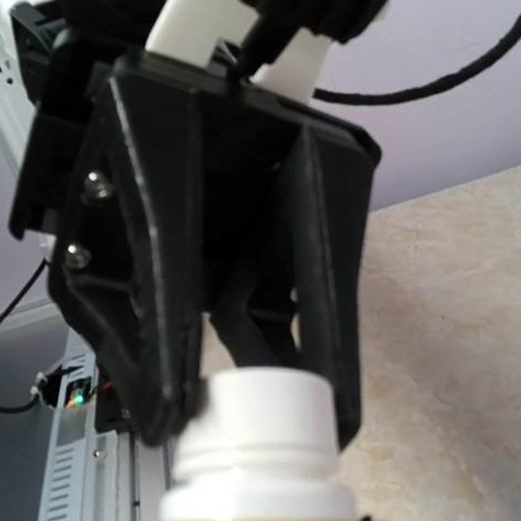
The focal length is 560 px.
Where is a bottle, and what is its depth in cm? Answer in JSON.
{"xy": [257, 456], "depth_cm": 7.9}
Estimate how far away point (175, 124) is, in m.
0.12
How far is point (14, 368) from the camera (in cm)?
62.3
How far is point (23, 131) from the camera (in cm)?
43.8
